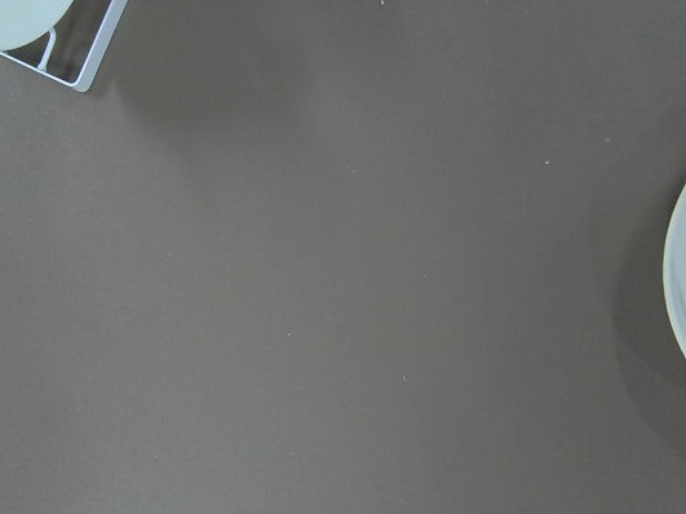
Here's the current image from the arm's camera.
The surface at (x=69, y=265) appears at a camera distance of 37 cm.
The surface at (x=222, y=363) is at a depth of 36 cm.
The estimated depth of the surface at (x=496, y=310) from the camera is 36 cm.
The image puts the surface at (x=176, y=350) at a depth of 37 cm.
The estimated depth of the surface at (x=436, y=27) from the camera is 36 cm.
Along the camera's viewing axis, the surface at (x=491, y=191) is 36 cm out.
